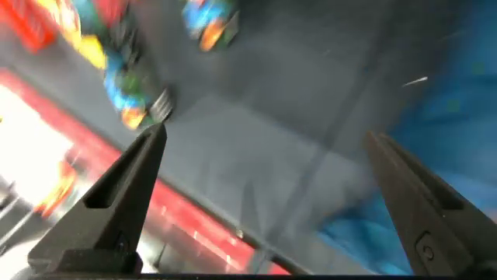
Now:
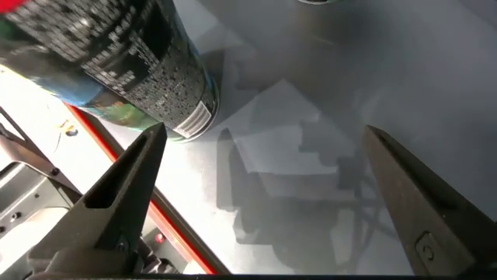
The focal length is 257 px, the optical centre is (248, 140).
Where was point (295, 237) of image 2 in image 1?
[221, 163]
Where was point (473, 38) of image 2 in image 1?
[304, 49]
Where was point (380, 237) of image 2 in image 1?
[273, 153]
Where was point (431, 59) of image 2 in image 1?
[285, 62]
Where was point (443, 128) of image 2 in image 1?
[298, 92]
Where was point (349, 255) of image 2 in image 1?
[256, 166]
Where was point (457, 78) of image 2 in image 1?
[301, 68]
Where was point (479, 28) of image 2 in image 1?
[306, 45]
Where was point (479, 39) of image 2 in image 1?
[308, 49]
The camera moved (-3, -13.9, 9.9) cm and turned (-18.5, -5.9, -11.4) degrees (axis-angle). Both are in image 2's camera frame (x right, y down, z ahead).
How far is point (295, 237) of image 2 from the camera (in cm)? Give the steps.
In image 1: (221, 163)
Lens distortion: small
With the camera's turn undone = (221, 163) rotated by (18.5, 5.9, 11.4) degrees = (252, 76)
Disparity in y = 76 - 237 = -161 px
Pixels from centre = 76 - 140 = -64 px
Depth = (focal length * move down - pixels from centre * move ahead) / disparity = (257 * (-13.9) - (-64) * 9.9) / (-161) = (-3572.3 - (-633.6)) / (-161) = -2938.7 / (-161) = 18.3 cm
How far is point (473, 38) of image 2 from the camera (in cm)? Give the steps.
In image 1: (304, 49)
Lens distortion: small
With the camera's turn undone = (304, 49) rotated by (18.5, 5.9, 11.4) degrees = (377, -46)
Disparity in x = 377 - 473 = -96 px
Pixels from centre = 377 - 248 = 129 px
Depth = (focal length * move right - pixels from centre * move ahead) / disparity = (257 * (-3) - 129 * 9.9) / (-96) = (-771 - 1277.1) / (-96) = -2048.1 / (-96) = 21.3 cm
